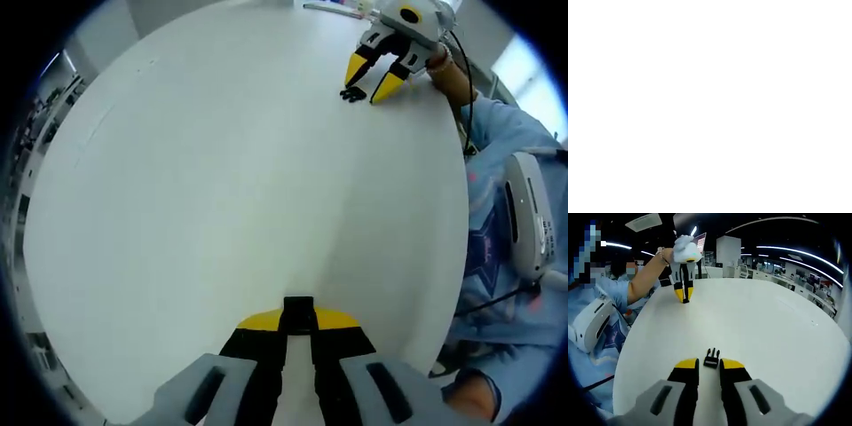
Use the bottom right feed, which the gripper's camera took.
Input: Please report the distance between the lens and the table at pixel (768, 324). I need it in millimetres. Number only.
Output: 204
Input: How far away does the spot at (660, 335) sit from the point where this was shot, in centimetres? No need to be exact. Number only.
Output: 17
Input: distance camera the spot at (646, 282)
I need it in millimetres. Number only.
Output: 261
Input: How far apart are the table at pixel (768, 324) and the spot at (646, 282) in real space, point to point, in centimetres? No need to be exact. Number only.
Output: 40
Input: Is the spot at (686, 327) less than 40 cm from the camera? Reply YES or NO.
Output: YES
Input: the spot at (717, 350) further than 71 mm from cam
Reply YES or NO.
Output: YES
